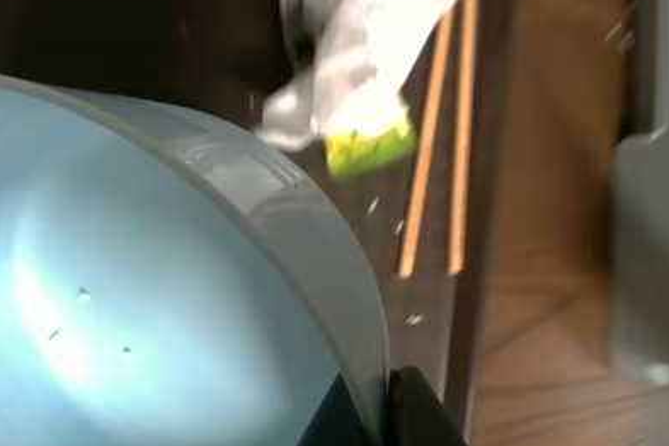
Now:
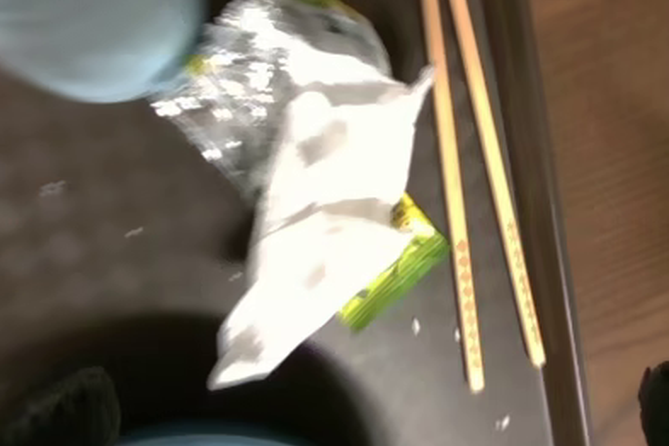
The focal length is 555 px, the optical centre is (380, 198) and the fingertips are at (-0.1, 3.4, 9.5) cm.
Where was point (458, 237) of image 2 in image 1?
[426, 142]
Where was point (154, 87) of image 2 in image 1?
out of view
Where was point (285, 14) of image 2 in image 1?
out of view
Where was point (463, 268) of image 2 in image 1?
[422, 169]
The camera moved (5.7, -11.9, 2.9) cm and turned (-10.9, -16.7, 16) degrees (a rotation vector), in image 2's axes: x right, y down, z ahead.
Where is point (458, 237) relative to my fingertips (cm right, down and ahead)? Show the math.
Match in image 1: (426, 142)
Lens distortion: small
Without the rotation = (426, 142) rotated by (10.9, 16.7, -16) degrees = (566, -11)
Disparity in y = -11 − 237 = -248 px
Pixels from centre = -11 − 198 = -209 px
Depth = (focal length × move down − pixels from centre × move ahead) ÷ disparity = (555 × (-11.9) − (-209) × 2.9) ÷ (-248) = (-6604.5 − (-606.1)) ÷ (-248) = -5998.4 ÷ (-248) = 24.2 cm
Right of the camera = (x − centre x) × depth ÷ focal length = (458 − 380) × 24.2 ÷ 555 = 3.4 cm
Down from the camera = (y − centre y) × depth ÷ focal length = (237 − 198) × 24.2 ÷ 555 = 1.7 cm
Offset = (right, down, depth) − fingertips = (3.4, 1.7, 24.2) − (-0.1, 3.4, 9.5) = (3.5, -1.7, 14.7) cm
Is that point where the fingertips would close? no
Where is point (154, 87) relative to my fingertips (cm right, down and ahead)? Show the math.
Match in image 1: out of view, so can't triangulate
Depth ≈ 20.0 cm
Right of the camera = (x − centre x) × depth ÷ focal length = (154 − 380) × 20.0 ÷ 555 = -8.1 cm
Down from the camera = (y − centre y) × depth ÷ focal length = (87 − 198) × 20.0 ÷ 555 = -4.0 cm
Offset = (right, down, depth) − fingertips = (-8.1, -4.0, 20.0) − (-0.1, 3.4, 9.5) = (-8.0, -7.4, 10.5) cm
Is that point where the fingertips would close? no
